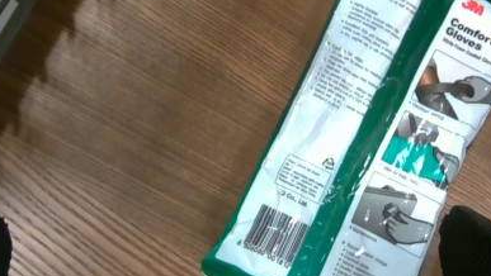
The green package at 319,251 and the barcode at 273,239: distance? Report lengths in metres. Answer in a sentence.
They're about 0.032 m apart.
For a two-finger grasp, how wide is the barcode at 273,239? Report lengths in metres. Tell me briefly.
0.035 m or so.
From the camera, how far is the green package at 319,251? Report lengths in metres. Tell me briefly.
Roughly 0.270 m.
